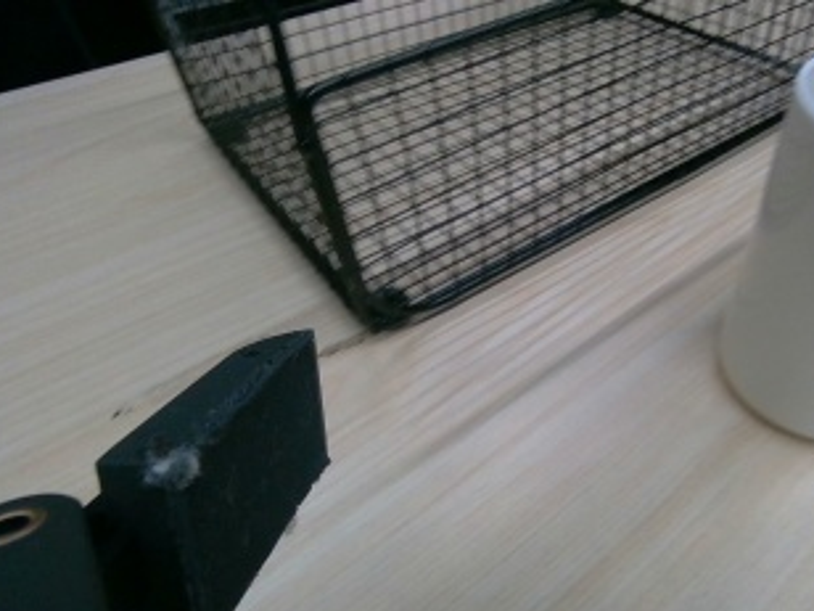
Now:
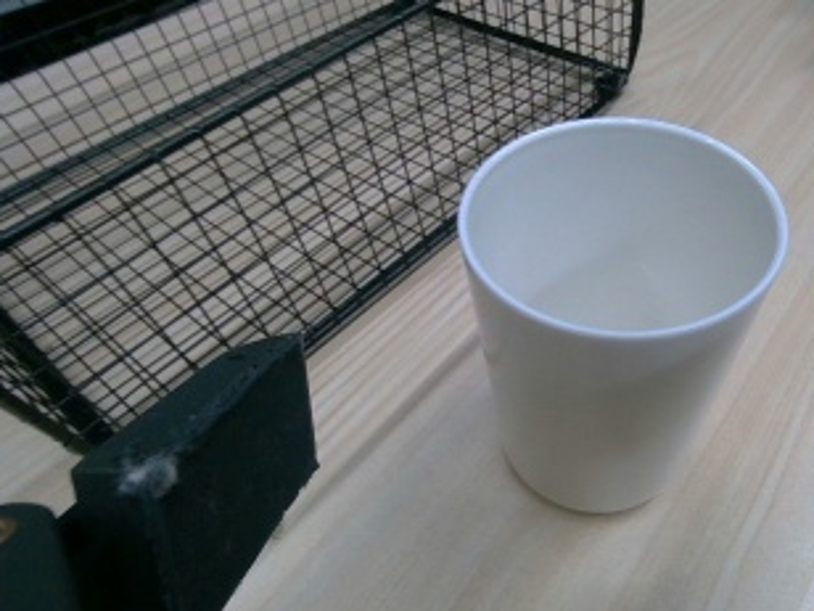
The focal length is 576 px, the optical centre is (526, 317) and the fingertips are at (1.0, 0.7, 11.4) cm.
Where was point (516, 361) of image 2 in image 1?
[810, 219]
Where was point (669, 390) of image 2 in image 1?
out of view
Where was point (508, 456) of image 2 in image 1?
[727, 372]
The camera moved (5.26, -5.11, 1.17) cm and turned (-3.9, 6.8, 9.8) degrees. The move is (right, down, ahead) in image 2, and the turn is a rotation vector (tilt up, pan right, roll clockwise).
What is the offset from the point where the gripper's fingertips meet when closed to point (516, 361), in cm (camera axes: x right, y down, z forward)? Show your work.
Same point in image 1: (810, 219)
Lens distortion: small
With the camera's turn undone = (810, 219) rotated by (3.9, -6.8, -9.8) degrees = (710, 144)
Parallax in y = 144 - 361 = -217 px
Pixels from centre = 144 - 317 = -173 px
Depth = (focal length * move down - pixels from centre * move ahead) / parallax = (576 * (-5.11) - (-173) * 1.17) / (-217) = (-2943.36 - (-202.41)) / (-217) = -2740.95 / (-217) = 12.6 cm
Right of the camera = (x - centre x) * depth / focal length = (516 - 526) * 12.6 / 576 = -0.2 cm
Down from the camera = (y - centre y) * depth / focal length = (361 - 317) * 12.6 / 576 = 1.0 cm
From the fingertips = (right, down, depth) - fingertips = (-0.2, 1.0, 12.6) - (1.0, 0.7, 11.4) = (-1.2, 0.3, 1.2) cm
Between the fingers? maybe
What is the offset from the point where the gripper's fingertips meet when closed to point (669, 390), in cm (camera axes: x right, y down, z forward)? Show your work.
Same point in image 1: out of view, so can't triangulate
Depth ≈ 12.3 cm
Right of the camera = (x - centre x) * depth / focal length = (669 - 526) * 12.3 / 576 = 3.1 cm
Down from the camera = (y - centre y) * depth / focal length = (390 - 317) * 12.3 / 576 = 1.6 cm
From the fingertips = (right, down, depth) - fingertips = (3.1, 1.6, 12.3) - (1.0, 0.7, 11.4) = (2.1, 0.9, 0.9) cm
Between the fingers? maybe
